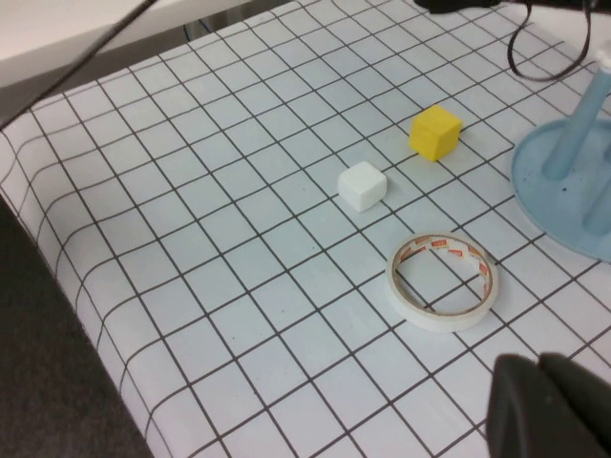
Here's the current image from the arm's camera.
Input: Camera distance of pixel (x=194, y=303)? Round it. Say it as you would aloud.
Output: nineteen inches
Input: Which is the far one, pixel (x=520, y=322) or pixel (x=423, y=124)?
Output: pixel (x=423, y=124)
Input: Depth estimate for pixel (x=177, y=70), please. Round it. Say it as you would aloud.
Output: twenty-seven inches
